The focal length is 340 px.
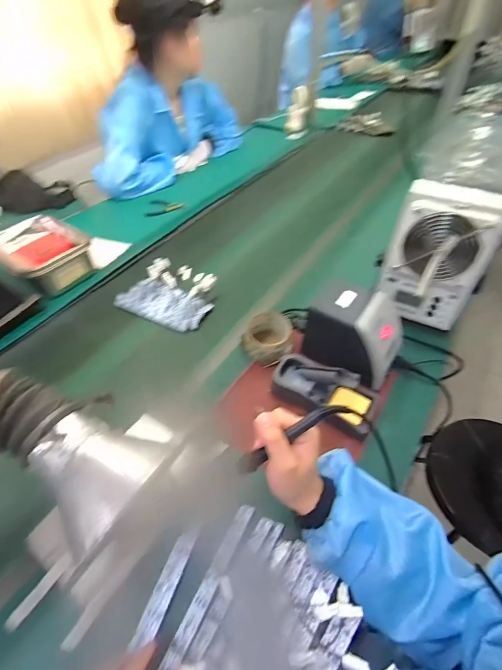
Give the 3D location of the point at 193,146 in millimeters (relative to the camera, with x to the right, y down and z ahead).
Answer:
(-219, -722, 1284)

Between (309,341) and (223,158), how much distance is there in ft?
3.528

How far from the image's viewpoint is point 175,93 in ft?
3.719

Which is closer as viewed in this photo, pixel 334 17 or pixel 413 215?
pixel 413 215

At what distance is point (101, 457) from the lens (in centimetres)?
35.1

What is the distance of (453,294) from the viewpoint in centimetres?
61.0

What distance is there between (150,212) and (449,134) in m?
1.145

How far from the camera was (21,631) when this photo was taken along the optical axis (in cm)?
40.1

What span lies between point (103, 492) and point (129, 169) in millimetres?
1038

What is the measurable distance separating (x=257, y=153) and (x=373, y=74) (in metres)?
1.288

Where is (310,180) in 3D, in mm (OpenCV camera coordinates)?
(199, -518, 1123)

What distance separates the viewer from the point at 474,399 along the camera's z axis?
62.56 inches

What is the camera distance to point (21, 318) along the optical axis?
2.306 feet

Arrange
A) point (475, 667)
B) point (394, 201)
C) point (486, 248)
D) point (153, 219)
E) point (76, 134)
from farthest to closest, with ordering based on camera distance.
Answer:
point (76, 134) → point (153, 219) → point (394, 201) → point (486, 248) → point (475, 667)

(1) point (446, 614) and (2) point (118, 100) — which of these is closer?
(1) point (446, 614)

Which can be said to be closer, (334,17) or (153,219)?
(153,219)

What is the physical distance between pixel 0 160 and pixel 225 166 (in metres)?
1.613

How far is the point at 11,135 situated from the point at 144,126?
60.71 inches

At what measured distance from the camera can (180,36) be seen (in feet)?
3.386

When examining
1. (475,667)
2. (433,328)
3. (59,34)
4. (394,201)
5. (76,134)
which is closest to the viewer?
(475,667)

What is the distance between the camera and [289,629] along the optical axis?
0.364 meters

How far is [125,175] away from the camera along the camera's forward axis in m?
1.076

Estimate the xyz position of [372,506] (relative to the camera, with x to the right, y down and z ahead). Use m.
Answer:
(0.143, 0.202, 0.395)
